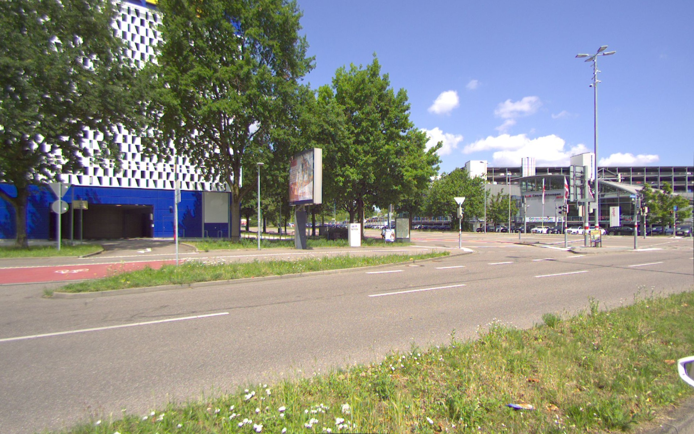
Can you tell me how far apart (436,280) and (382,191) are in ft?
71.4

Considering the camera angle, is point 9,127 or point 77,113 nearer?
point 9,127

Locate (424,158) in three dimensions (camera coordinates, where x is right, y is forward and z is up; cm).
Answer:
(675, 3225, 529)

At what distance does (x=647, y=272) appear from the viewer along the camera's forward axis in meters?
10.8

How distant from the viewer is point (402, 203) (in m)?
78.9

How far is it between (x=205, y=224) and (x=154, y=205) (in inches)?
195

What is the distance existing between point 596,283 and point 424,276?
13.9 feet

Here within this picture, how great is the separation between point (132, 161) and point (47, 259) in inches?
852

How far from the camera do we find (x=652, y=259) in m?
14.8

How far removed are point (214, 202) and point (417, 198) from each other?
56013 millimetres

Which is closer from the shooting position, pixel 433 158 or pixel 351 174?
pixel 351 174

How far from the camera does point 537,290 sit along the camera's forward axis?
783cm

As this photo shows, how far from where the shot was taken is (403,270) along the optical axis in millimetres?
11630

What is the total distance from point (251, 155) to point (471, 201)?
177ft

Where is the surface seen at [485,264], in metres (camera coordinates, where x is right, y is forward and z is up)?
(5.13, 13.46, -1.63)

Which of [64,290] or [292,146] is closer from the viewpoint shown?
[64,290]

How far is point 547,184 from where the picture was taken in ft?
247

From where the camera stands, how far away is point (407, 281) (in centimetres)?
934

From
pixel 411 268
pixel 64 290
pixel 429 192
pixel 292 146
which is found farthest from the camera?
pixel 429 192

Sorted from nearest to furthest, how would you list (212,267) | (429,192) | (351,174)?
1. (212,267)
2. (351,174)
3. (429,192)

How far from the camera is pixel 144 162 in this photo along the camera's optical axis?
1318 inches

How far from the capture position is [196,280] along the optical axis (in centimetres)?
933

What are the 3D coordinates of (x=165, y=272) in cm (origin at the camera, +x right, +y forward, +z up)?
(-507, 979, -139)
